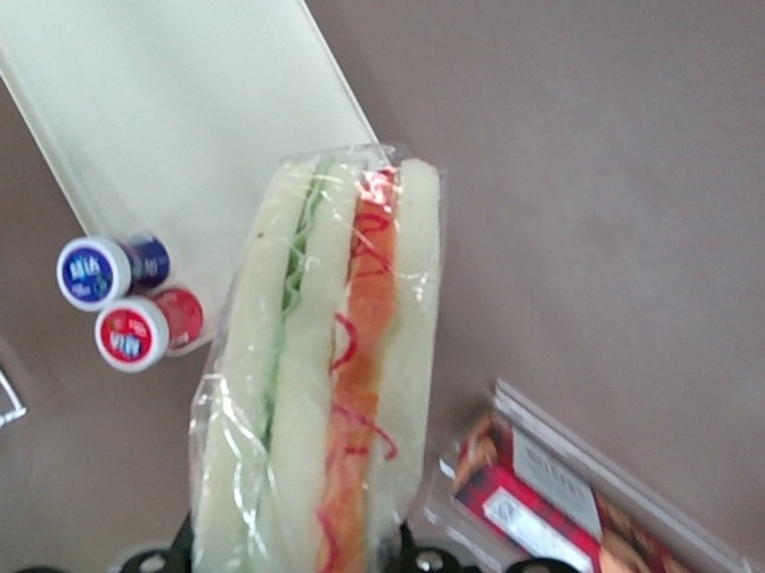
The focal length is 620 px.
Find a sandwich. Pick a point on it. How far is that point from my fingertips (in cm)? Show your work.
Where the fingertips would meet: at (304, 506), depth ≈ 15.5 cm
Sandwich: at (319, 406), depth ≈ 13.3 cm
Forward = object depth - fingertip depth = 13.3 - 15.5 = -2.2 cm
Right of the fingertips ≈ 0.5 cm
Down from the fingertips ≈ -2.9 cm
Total distance = √(forward² + right² + down²) = √((-2.2)² + 0.5² + (-2.9)²) = 3.7 cm
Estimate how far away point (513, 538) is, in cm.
39.2
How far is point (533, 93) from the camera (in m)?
0.453
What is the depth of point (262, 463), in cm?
12.7
